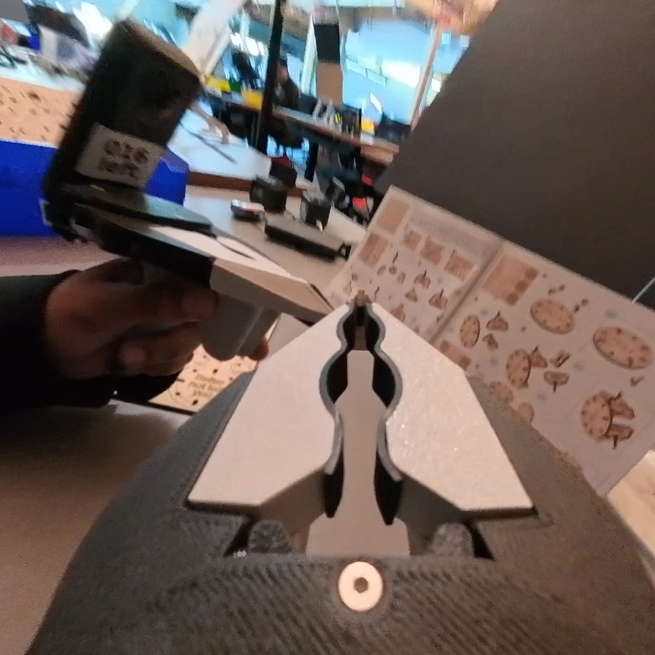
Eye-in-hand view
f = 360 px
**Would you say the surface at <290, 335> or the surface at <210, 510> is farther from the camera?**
The surface at <290, 335>

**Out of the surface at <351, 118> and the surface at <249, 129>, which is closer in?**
The surface at <351, 118>

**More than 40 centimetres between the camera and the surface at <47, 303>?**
No

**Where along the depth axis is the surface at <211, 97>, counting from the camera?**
415.3 centimetres

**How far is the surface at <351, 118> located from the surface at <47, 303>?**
282.9 centimetres

